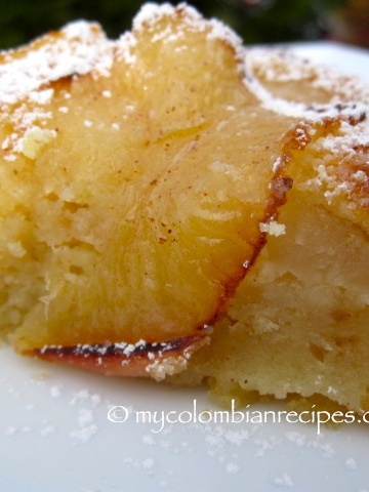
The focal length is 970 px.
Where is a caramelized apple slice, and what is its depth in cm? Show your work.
Pixel: (128, 357)
Edge pixels: (30, 353), (208, 340)
Apparent span = sqrt((208 - 30)^2 + (353 - 340)^2) = 178 px
Real span ≈ 3.2 cm
Distance = focal length * real span / apparent span = 970 * 3.2 / 178 = 17.4 cm
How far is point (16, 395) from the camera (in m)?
0.181
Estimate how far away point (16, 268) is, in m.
0.190
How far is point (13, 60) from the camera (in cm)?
20.6
